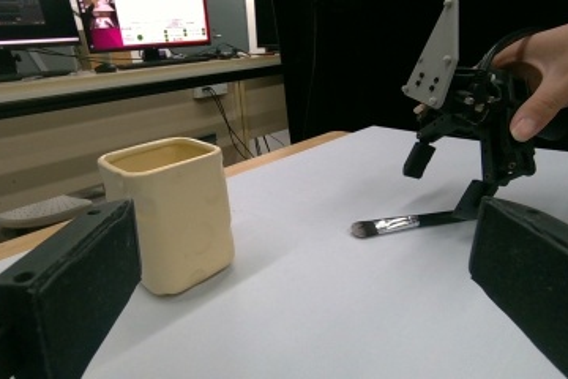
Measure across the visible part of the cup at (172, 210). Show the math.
True size ≈ 13.2 cm
Edge pixels: (155, 140), (191, 286)
Size in pixels = √((191 − 155)² + (286 − 140)²) = 150 px
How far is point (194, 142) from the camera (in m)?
0.303
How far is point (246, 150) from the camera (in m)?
1.923
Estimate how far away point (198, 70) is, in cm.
140.6
